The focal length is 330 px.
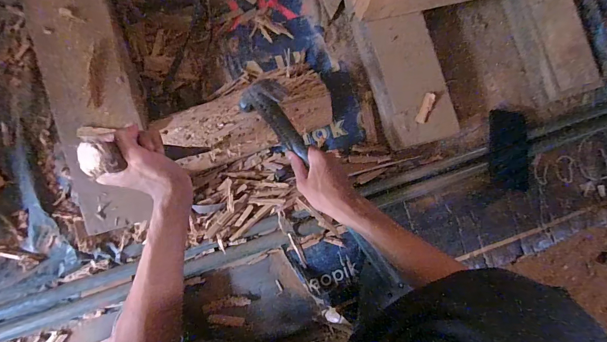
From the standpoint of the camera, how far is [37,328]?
1.726ft

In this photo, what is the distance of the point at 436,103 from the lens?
595 mm

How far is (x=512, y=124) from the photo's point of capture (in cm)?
68.4

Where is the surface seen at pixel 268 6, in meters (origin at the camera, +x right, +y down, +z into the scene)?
(-0.068, -0.321, 0.650)

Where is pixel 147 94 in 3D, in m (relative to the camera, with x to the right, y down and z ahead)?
(-0.275, -0.134, 0.587)

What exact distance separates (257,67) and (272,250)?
0.346 m

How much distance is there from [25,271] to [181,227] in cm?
31.0

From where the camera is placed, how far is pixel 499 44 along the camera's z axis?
0.713 meters

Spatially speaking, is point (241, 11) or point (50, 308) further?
point (241, 11)

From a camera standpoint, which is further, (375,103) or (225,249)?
(375,103)

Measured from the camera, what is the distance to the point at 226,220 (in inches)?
21.71

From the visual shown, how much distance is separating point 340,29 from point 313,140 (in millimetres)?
227

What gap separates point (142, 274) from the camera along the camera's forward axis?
14.47 inches

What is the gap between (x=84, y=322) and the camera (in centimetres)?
53.9

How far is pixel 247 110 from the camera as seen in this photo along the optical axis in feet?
1.772

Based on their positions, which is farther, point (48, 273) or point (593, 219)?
point (593, 219)

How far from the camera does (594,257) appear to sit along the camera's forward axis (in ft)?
2.273

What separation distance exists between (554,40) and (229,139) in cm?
67.9

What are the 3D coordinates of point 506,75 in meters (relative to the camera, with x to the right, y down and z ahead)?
(0.445, -0.210, 0.715)

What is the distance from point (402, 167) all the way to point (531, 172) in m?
0.282

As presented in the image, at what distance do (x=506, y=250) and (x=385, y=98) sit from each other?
1.281 ft
